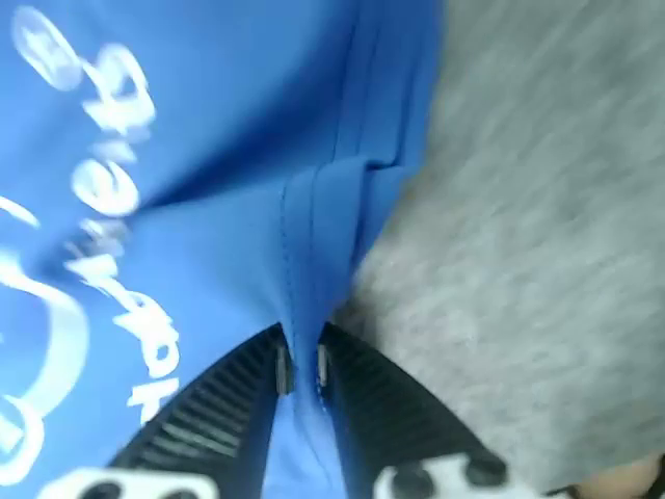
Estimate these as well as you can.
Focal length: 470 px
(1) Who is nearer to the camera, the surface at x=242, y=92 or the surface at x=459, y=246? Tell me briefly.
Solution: Going with the surface at x=242, y=92.
